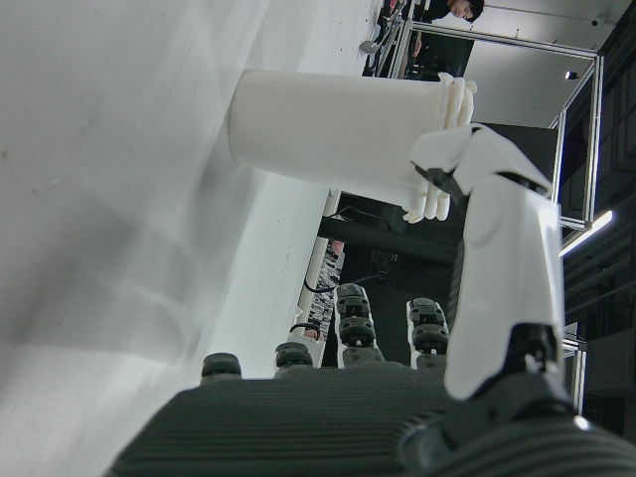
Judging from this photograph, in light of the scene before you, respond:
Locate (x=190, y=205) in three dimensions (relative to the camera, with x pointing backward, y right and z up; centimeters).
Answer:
(-22.1, -6.2, 1.8)

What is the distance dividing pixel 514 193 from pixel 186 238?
167mm

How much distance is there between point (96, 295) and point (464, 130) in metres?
0.13

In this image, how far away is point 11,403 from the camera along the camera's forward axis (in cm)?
13.5

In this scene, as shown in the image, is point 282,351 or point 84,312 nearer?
point 84,312

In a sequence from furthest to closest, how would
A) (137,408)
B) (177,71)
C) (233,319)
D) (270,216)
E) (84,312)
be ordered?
(270,216) → (233,319) → (137,408) → (177,71) → (84,312)

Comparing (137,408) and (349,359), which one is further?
(137,408)

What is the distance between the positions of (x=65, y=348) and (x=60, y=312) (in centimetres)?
1.4

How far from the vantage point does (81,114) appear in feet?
0.45

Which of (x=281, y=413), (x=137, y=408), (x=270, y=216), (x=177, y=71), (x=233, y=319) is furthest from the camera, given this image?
(x=270, y=216)

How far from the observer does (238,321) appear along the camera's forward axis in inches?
13.41

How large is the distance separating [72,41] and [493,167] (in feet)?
0.38

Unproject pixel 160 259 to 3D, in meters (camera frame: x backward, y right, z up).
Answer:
(-0.204, -0.070, -0.008)

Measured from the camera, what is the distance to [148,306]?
0.663 feet

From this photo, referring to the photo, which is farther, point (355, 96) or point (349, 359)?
point (355, 96)

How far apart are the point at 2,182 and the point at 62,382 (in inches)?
2.93

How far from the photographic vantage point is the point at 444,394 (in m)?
0.09

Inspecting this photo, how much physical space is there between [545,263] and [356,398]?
0.145 feet

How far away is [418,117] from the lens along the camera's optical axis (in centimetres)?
21.0

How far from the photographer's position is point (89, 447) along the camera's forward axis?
18.0cm

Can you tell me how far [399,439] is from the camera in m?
0.08

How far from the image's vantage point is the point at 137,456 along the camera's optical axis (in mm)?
77

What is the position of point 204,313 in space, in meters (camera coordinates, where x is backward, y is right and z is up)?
(-0.270, -0.067, -0.042)
